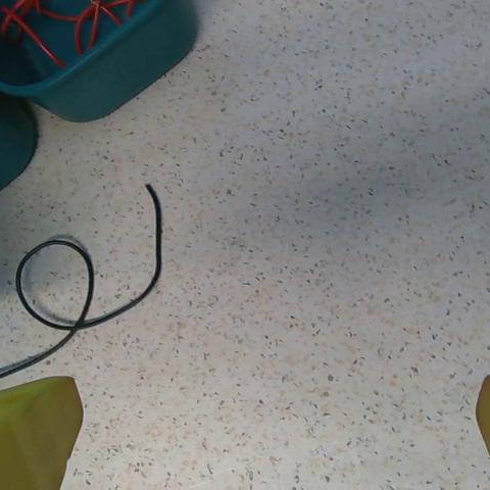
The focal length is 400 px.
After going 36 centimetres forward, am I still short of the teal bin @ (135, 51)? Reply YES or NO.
NO.
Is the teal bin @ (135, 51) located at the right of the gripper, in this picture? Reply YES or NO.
NO.
